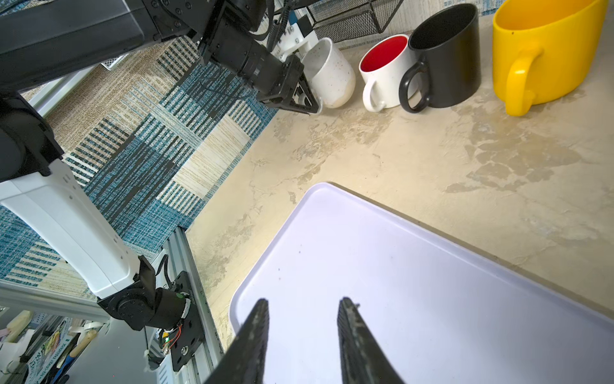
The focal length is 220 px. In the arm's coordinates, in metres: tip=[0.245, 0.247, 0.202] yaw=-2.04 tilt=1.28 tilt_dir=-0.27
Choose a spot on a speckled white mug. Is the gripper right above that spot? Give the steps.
Speckled white mug: at (329, 72)
Going straight down, the gripper lands at: (408, 361)
Error right in the image ~ 0.018 m (as if seen from straight overhead; perspective puts the point's pixel left of the landing spot)
Error up in the image ~ 0.379 m
Image right, in the arm's axes = (cos(yaw), sin(yaw)) = (cos(-2.04), sin(-2.04)) = (-0.452, -0.892)
Image up, in the arm's axes = (-sin(yaw), cos(yaw)) = (0.892, -0.452)
Move = error right * image right + error up * image up = 0.018 * (-0.452, -0.892) + 0.379 * (0.892, -0.452) = (0.330, -0.187) m
Goal = tip + move = (0.245, 0.247) + (0.330, -0.187) = (0.575, 0.060) m
Distance to move = sqrt(0.330**2 + (-0.187)**2) = 0.379 m
Lined up (within 0.02 m)? 0.379 >= 0.02, so no
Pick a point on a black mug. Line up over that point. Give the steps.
Black mug: at (448, 82)
Going straight down, the gripper lands at: (408, 361)
Error right in the image ~ 0.163 m
Error up in the image ~ 0.279 m
Image right, in the arm's axes = (cos(yaw), sin(yaw)) = (cos(-2.04), sin(-2.04)) = (-0.452, -0.892)
Image up, in the arm's axes = (-sin(yaw), cos(yaw)) = (0.892, -0.452)
Move = error right * image right + error up * image up = 0.163 * (-0.452, -0.892) + 0.279 * (0.892, -0.452) = (0.175, -0.272) m
Goal = tip + move = (0.245, 0.247) + (0.175, -0.272) = (0.420, -0.025) m
Distance to move = sqrt(0.175**2 + (-0.272)**2) = 0.323 m
Lined up already (within 0.02 m)? 0.323 >= 0.02, so no
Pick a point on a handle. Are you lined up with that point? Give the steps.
Handle: at (519, 98)
Going straight down, the gripper lands at: (408, 361)
Error right in the image ~ 0.189 m
Error up in the image ~ 0.186 m
Image right, in the arm's axes = (cos(yaw), sin(yaw)) = (cos(-2.04), sin(-2.04)) = (-0.452, -0.892)
Image up, in the arm's axes = (-sin(yaw), cos(yaw)) = (0.892, -0.452)
Move = error right * image right + error up * image up = 0.189 * (-0.452, -0.892) + 0.186 * (0.892, -0.452) = (0.080, -0.253) m
Goal = tip + move = (0.245, 0.247) + (0.080, -0.253) = (0.325, -0.006) m
Distance to move = sqrt(0.080**2 + (-0.253)**2) = 0.265 m
Lined up (within 0.02 m)? 0.265 >= 0.02, so no
